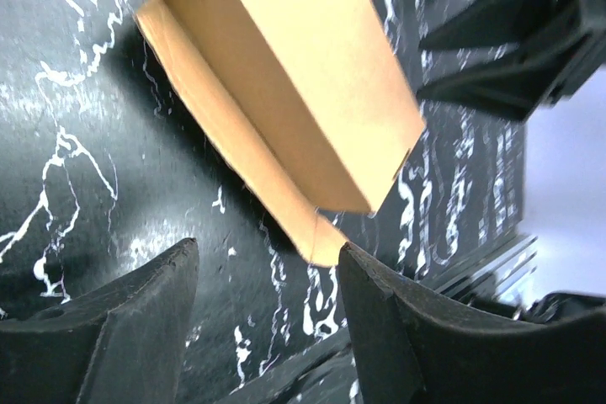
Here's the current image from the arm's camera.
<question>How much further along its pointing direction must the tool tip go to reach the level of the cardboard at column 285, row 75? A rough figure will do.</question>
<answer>Something like 93 millimetres.</answer>
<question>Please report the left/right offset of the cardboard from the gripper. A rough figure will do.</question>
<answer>Looks like 9 millimetres to the right.</answer>
